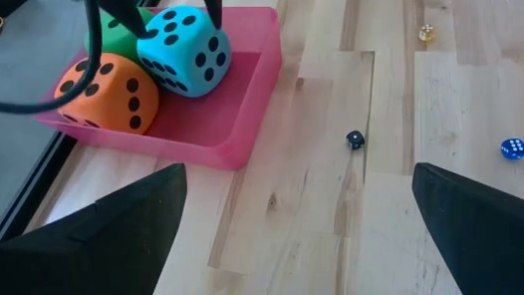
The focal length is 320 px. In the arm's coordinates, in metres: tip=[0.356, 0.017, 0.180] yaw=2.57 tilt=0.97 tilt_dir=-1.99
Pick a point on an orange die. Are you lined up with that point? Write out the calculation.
Orange die: at (106, 95)
Spot straight below the gripper: (338, 272)
Offset right in the image ≈ -0.213 m
Offset up in the image ≈ 0.161 m
Image right, in the arm's axes = (cos(yaw), sin(yaw)) = (cos(2.57), sin(2.57)) = (-0.841, 0.541)
Image up, in the arm's axes = (-sin(yaw), cos(yaw)) = (-0.541, -0.841)
Move = offset right × image right + offset up × image up = -0.213 × (-0.841, 0.541) + 0.161 × (-0.541, -0.841) = (0.092, -0.251) m
Goal = tip + move = (0.356, 0.017) + (0.092, -0.251) = (0.448, -0.234) m
Distance to move = √(0.092² + (-0.251)²) = 0.267 m
Lined up (within 0.02 m)? 0.267 ≥ 0.02, so no
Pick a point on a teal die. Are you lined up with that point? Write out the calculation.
Teal die: at (185, 50)
Spot straight below the gripper: (338, 272)
Offset right in the image ≈ -0.134 m
Offset up in the image ≈ 0.212 m
Image right, in the arm's axes = (cos(yaw), sin(yaw)) = (cos(2.57), sin(2.57)) = (-0.841, 0.541)
Image up, in the arm's axes = (-sin(yaw), cos(yaw)) = (-0.541, -0.841)
Move = offset right × image right + offset up × image up = -0.134 × (-0.841, 0.541) + 0.212 × (-0.541, -0.841) = (-0.002, -0.251) m
Goal = tip + move = (0.356, 0.017) + (-0.002, -0.251) = (0.354, -0.234) m
Distance to move = √((-0.002)² + (-0.251)²) = 0.251 m
Lined up (within 0.02 m)? 0.251 ≥ 0.02, so no
